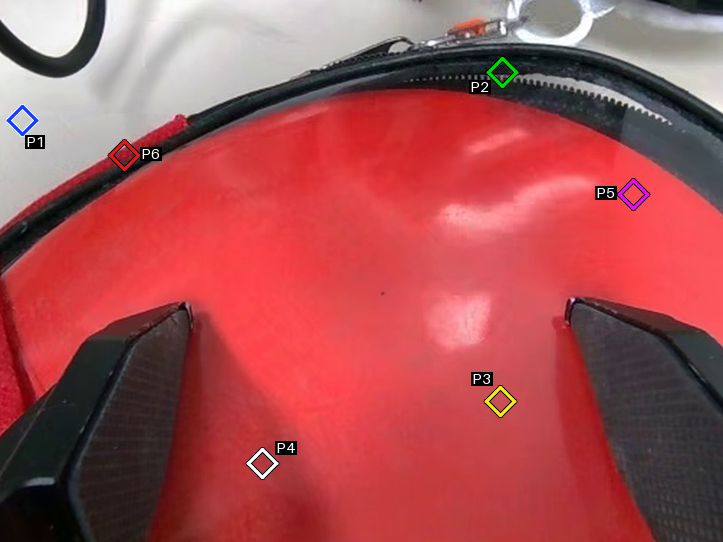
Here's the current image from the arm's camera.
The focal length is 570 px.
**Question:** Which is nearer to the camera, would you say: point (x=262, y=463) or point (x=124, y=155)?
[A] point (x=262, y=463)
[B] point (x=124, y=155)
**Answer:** A

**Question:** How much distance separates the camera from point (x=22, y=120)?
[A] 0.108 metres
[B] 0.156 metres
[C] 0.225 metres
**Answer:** B

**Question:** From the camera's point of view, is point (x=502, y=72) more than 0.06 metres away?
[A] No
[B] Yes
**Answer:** B

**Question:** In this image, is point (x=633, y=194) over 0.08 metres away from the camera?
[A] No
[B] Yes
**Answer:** B

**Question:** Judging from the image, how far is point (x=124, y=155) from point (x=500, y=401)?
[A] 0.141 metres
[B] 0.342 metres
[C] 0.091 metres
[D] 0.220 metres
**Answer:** C

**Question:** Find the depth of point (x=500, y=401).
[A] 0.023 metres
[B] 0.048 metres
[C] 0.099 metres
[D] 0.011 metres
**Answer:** C

